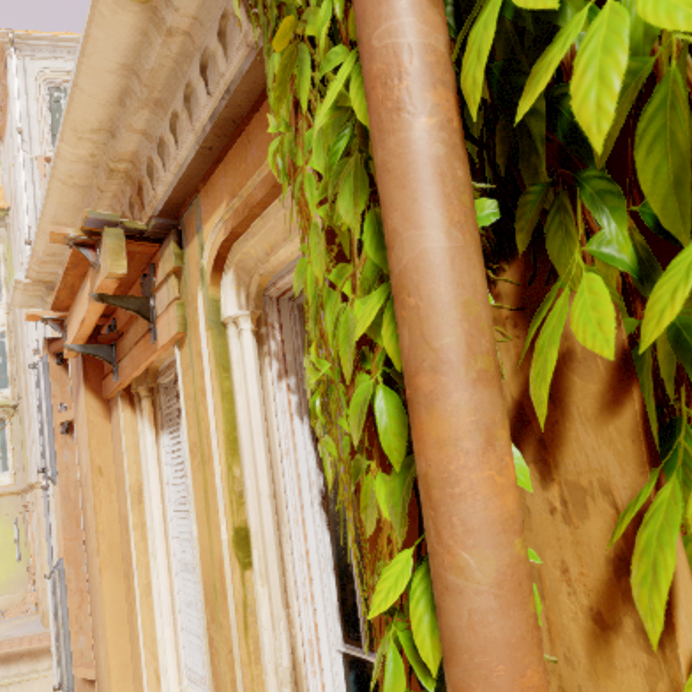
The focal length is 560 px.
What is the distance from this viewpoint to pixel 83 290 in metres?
4.22

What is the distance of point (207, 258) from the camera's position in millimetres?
3344

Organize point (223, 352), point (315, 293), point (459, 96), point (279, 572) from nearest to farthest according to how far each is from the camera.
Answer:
point (459, 96)
point (315, 293)
point (279, 572)
point (223, 352)

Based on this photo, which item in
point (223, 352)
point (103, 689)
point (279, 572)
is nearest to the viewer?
point (279, 572)

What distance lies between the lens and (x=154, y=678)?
15.0 ft

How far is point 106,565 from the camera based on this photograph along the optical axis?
512cm

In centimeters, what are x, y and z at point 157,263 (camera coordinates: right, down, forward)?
(-128, -53, 395)

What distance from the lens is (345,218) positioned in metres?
1.23

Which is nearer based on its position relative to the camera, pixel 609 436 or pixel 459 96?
pixel 609 436

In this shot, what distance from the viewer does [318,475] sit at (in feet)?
10.2

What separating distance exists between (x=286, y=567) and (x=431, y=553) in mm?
2402

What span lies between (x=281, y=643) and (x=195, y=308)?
2026 mm

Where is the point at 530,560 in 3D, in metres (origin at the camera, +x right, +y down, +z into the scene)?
(0.31, 0.37, 0.92)

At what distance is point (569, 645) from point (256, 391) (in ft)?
8.00

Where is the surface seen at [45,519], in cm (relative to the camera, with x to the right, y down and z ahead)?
(-998, 582, 1819)

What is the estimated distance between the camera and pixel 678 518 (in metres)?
0.75

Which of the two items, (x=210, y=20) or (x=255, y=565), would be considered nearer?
(x=210, y=20)

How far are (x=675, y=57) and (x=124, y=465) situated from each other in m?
5.09

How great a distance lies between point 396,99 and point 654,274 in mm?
495

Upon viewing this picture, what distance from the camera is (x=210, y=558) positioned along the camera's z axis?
3328 mm

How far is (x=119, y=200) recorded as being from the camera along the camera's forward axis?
4.19 meters

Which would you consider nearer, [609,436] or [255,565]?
[609,436]

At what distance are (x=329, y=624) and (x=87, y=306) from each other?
9.11 feet
